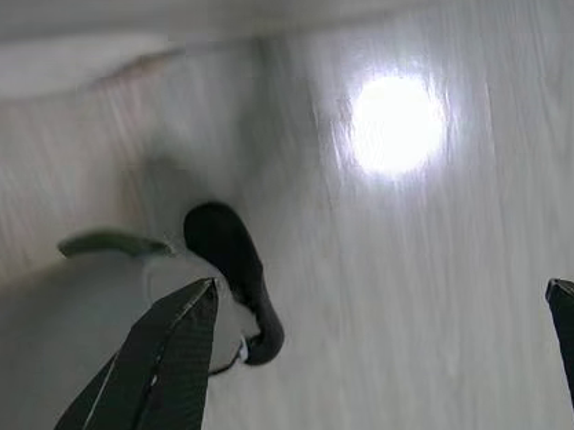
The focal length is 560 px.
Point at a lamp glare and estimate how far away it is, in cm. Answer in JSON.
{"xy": [395, 121], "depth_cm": 58.9}
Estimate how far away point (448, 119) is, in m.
0.59
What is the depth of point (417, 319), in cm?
63.5
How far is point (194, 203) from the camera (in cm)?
59.3
